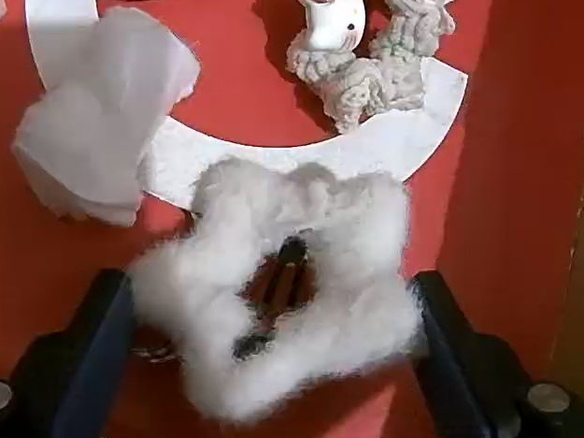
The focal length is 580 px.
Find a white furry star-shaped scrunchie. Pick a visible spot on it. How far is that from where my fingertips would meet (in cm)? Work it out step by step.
Where the fingertips would meet: at (270, 295), depth ~ 12.9 cm
White furry star-shaped scrunchie: at (361, 317), depth ~ 9.9 cm
Forward = object depth - fingertip depth = 9.9 - 12.9 = -3.0 cm
Right of the fingertips ~ 1.6 cm
Down from the fingertips ~ -0.4 cm
Straight-line distance = sqrt(forward**2 + right**2 + down**2) = sqrt((-3.0)**2 + 1.6**2 + (-0.4)**2) = 3.4 cm
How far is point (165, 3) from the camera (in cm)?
15.7
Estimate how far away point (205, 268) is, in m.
0.117
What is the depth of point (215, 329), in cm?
10.6
